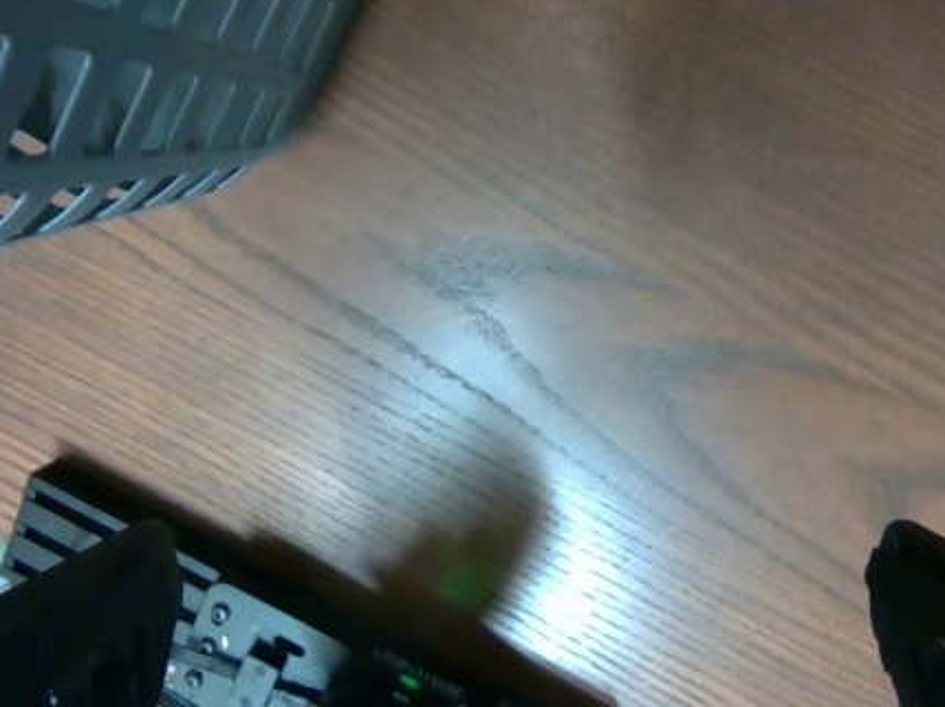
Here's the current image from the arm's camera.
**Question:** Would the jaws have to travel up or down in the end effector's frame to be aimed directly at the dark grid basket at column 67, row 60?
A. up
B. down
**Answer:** A

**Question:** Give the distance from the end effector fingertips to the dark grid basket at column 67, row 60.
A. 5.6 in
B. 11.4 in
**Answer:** A

